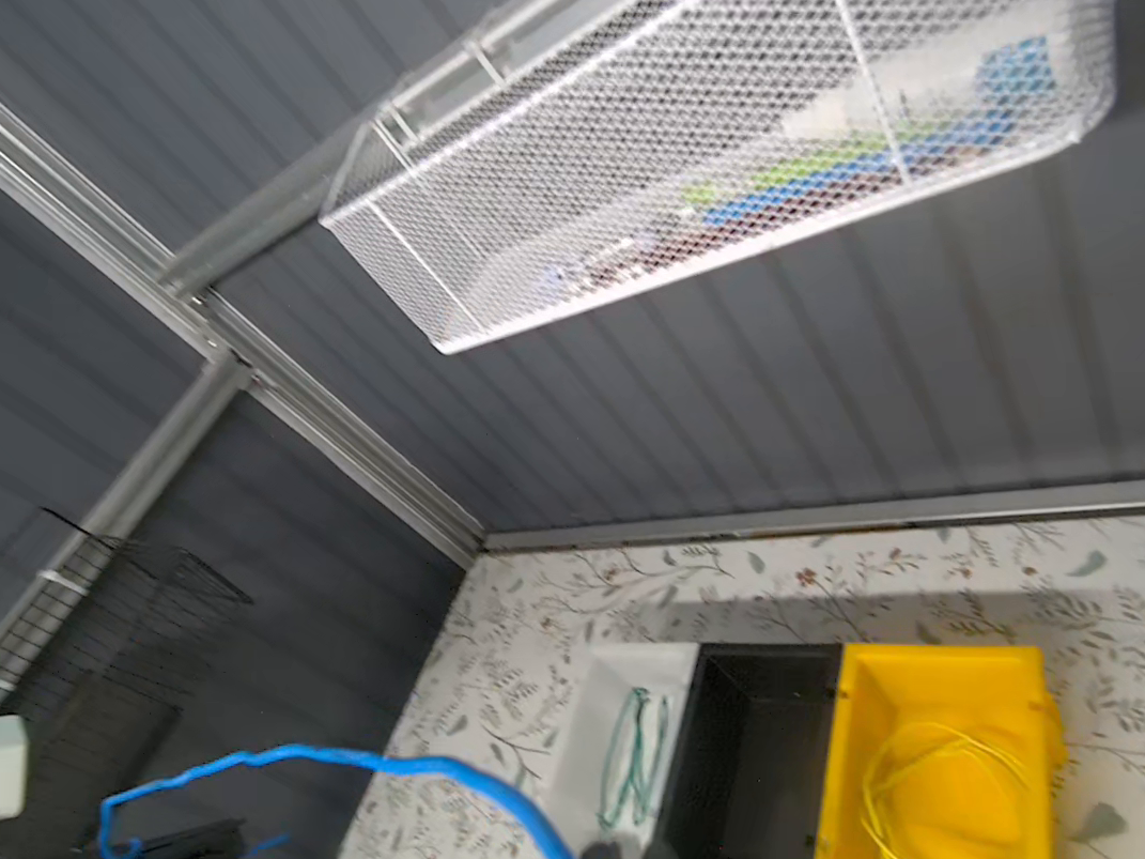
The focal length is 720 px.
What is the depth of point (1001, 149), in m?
0.267
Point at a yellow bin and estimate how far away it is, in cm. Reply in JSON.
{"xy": [942, 719], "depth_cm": 49.8}
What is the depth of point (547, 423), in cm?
76.5
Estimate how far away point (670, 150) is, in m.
0.390
